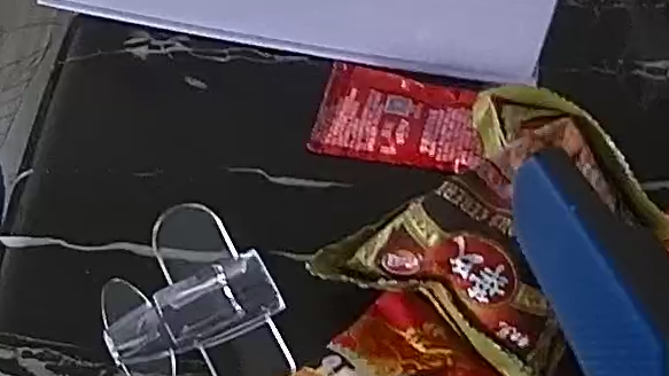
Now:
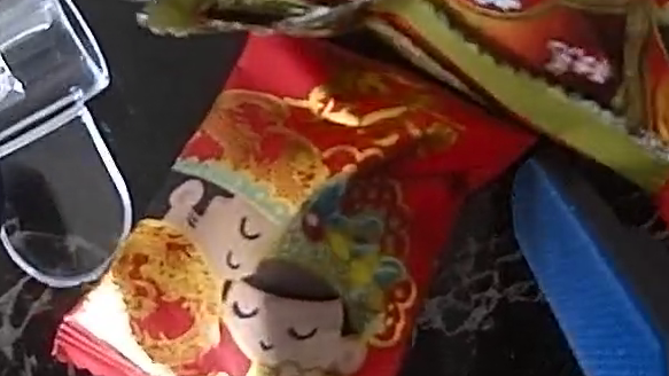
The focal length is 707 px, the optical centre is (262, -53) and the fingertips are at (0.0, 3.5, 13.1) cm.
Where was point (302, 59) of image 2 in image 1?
[407, 309]
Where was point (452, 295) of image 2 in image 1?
out of view
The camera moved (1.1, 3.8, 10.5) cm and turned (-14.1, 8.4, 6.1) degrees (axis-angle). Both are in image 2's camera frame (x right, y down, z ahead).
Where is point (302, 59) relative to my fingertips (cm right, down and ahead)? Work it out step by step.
Match in image 1: (407, 309)
Lens distortion: too large to triangulate
Depth by eye ~ 11.1 cm
Right of the camera = (x - centre x) * depth / focal length = (302 - 262) * 11.1 / 707 = 0.6 cm
Down from the camera = (y - centre y) * depth / focal length = (59 - (-53)) * 11.1 / 707 = 1.8 cm
Offset = (right, down, depth) - fingertips = (0.6, 1.8, 11.1) - (0.0, 3.5, 13.1) = (0.6, -1.7, -2.0) cm
Between the fingers? no
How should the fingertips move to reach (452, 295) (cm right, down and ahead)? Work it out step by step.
Match in image 1: out of view, so can't triangulate
Depth by eye ~ 10.8 cm
Right of the camera ~ 3.3 cm
Down from the camera ~ 6.0 cm
Offset = (right, down, depth) - fingertips = (3.3, 6.0, 10.8) - (0.0, 3.5, 13.1) = (3.3, 2.5, -2.3) cm
Between the fingers? no
